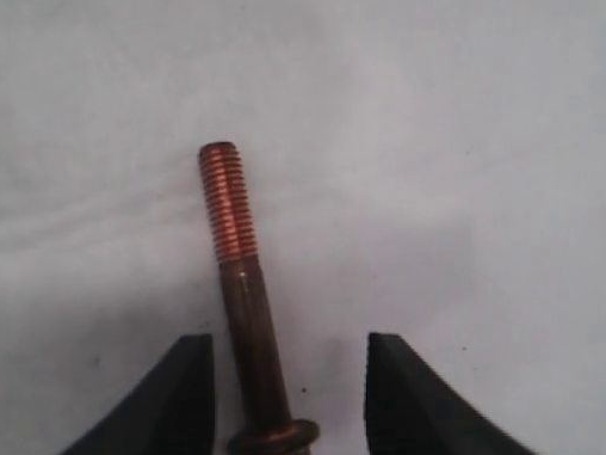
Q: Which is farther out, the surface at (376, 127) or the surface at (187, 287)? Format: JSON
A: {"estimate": "surface at (376, 127)"}
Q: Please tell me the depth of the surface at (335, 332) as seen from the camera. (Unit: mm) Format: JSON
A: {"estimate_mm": 153}
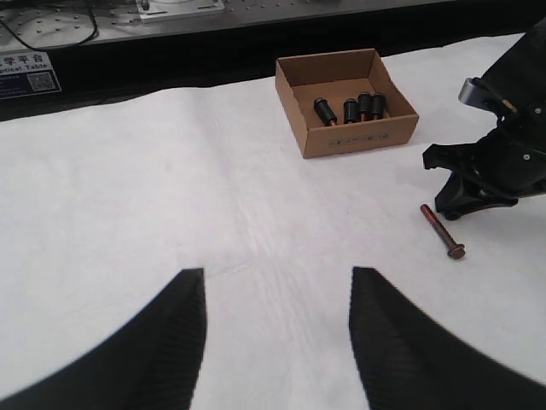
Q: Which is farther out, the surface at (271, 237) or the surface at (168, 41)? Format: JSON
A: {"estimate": "surface at (168, 41)"}
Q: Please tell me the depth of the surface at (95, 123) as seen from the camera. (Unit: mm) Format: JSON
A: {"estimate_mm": 580}
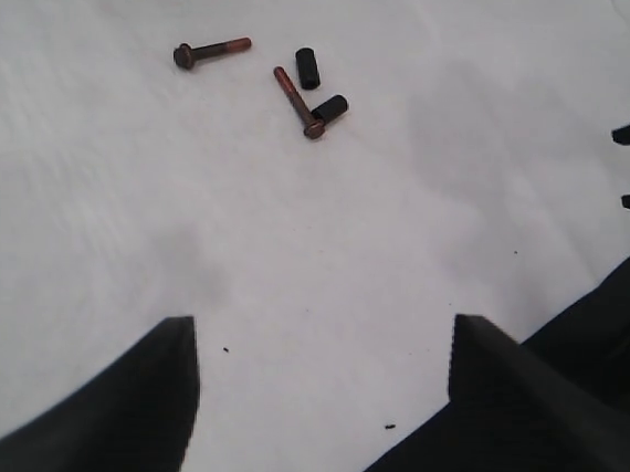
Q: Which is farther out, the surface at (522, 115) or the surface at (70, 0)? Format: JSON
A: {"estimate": "surface at (522, 115)"}
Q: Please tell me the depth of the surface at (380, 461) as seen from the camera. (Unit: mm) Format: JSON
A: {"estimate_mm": 406}
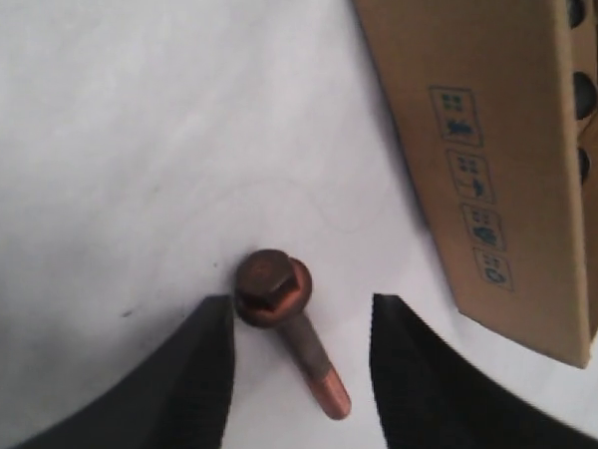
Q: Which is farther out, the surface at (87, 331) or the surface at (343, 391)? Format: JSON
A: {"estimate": "surface at (343, 391)"}
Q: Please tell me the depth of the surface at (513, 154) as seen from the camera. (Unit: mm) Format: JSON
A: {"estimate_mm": 132}
